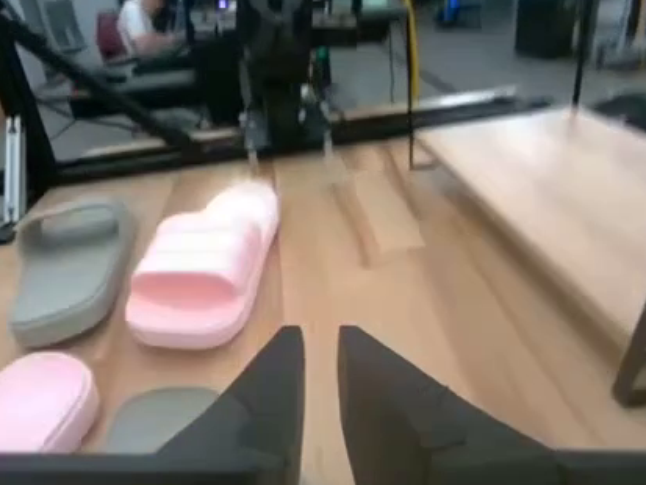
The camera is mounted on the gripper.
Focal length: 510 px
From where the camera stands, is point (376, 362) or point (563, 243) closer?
Point (376, 362).
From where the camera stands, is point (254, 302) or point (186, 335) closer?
Point (186, 335).
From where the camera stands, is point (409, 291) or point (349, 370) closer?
Point (349, 370).
